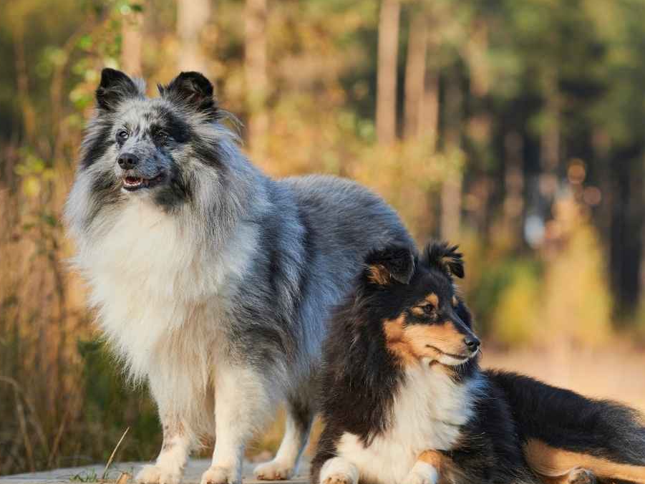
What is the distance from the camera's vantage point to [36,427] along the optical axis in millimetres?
7141

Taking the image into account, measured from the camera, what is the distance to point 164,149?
18.8 ft

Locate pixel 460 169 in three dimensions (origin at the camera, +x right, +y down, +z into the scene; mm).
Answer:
(2812, -1479, 24195)

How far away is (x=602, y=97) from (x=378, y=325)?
4670 cm

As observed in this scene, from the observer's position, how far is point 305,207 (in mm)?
6684

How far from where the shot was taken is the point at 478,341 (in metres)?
5.30

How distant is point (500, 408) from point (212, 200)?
5.59 ft

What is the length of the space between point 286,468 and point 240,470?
82 cm

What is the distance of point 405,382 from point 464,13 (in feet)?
119

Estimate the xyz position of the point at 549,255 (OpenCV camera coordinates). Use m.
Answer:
(6.53, 0.40, 34.12)

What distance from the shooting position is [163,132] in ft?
18.9

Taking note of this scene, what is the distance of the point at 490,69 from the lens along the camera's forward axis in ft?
142

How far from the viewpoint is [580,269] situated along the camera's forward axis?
1303 inches

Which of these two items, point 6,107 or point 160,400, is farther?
point 6,107

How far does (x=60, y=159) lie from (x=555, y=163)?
41419mm

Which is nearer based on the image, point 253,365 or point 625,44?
point 253,365

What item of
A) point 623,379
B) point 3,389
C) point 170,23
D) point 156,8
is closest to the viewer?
point 3,389

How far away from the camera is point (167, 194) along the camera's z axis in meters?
5.78

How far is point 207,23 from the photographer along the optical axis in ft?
43.5

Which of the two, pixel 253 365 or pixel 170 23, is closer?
pixel 253 365

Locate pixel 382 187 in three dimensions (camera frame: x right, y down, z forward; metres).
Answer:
(0.93, -0.85, 18.40)

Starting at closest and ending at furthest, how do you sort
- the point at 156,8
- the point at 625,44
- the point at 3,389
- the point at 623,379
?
1. the point at 3,389
2. the point at 156,8
3. the point at 623,379
4. the point at 625,44

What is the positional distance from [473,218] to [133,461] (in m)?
43.2
